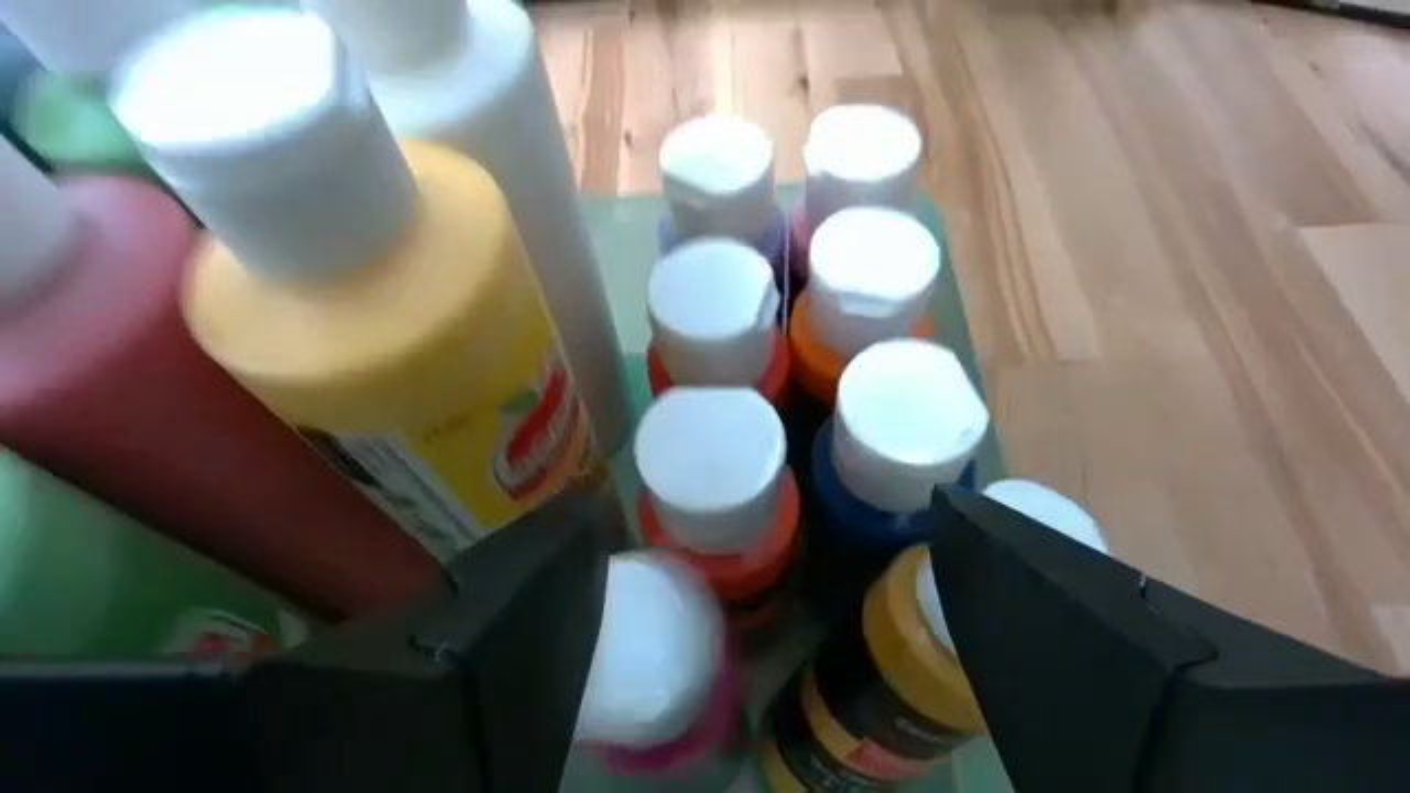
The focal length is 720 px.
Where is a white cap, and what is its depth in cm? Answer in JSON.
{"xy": [913, 415], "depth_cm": 12.7}
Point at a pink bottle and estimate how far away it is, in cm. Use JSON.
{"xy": [124, 410], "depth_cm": 10.4}
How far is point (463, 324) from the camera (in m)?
0.11
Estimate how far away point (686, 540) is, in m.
0.13
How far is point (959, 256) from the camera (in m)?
0.28
